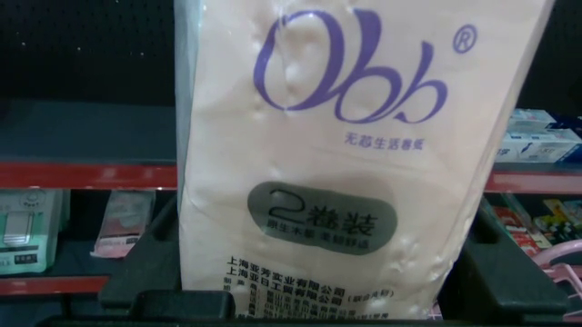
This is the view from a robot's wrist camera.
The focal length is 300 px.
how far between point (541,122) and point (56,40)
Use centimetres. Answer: about 81.5 cm
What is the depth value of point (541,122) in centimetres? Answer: about 50.8 cm
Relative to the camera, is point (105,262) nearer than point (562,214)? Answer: yes
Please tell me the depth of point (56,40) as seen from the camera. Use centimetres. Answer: about 46.9 cm
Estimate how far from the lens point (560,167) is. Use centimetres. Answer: about 49.5 cm
